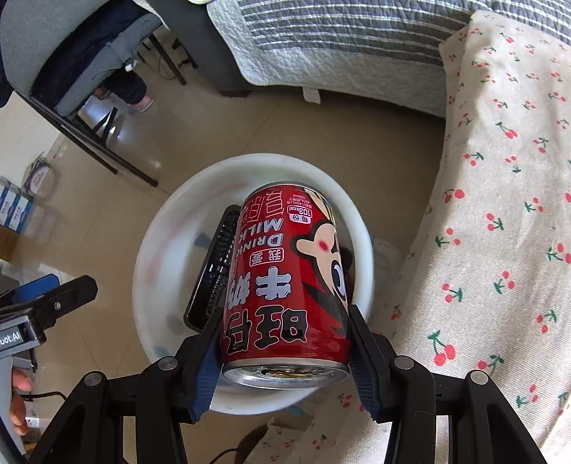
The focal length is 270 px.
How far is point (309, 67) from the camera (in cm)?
47.9
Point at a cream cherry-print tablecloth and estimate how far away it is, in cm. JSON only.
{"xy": [499, 213], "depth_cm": 11.5}
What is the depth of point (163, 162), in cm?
81.5
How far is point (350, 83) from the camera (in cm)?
46.3
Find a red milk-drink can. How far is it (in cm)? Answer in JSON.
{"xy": [285, 277], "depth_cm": 8.3}
